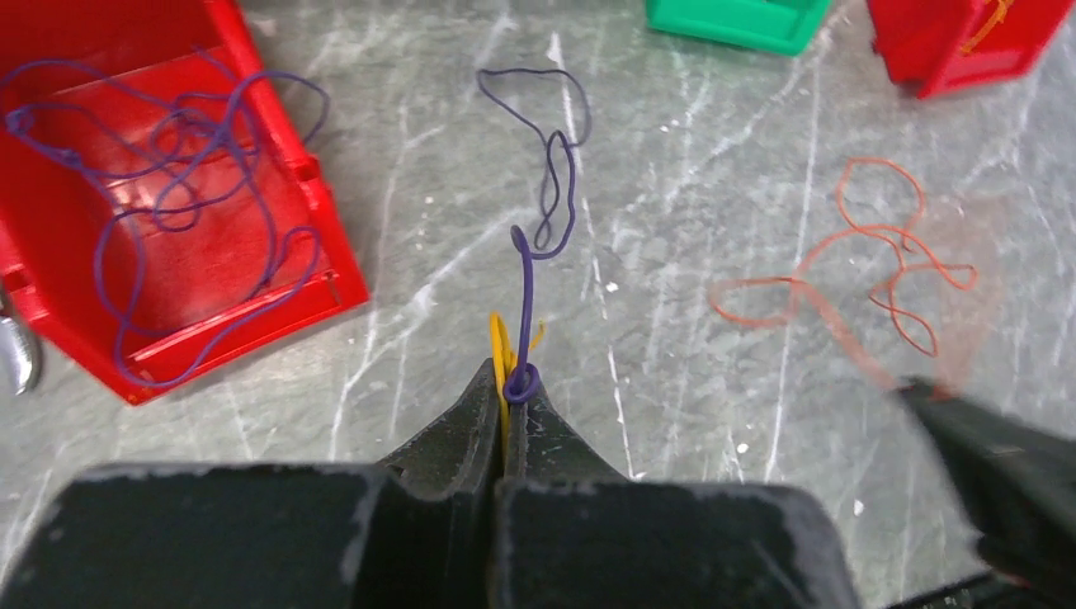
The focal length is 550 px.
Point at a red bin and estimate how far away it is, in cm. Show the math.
Pixel: (954, 45)
Opposite edges: (876, 49), (1043, 49)
Apparent span = 1043 - 876 = 167 px
Real span ≈ 12.6 cm
Distance = focal length × real span / apparent span = 550 × 12.6 / 167 = 41.5 cm
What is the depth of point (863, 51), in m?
0.447
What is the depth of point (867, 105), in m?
0.441
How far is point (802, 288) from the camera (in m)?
0.402
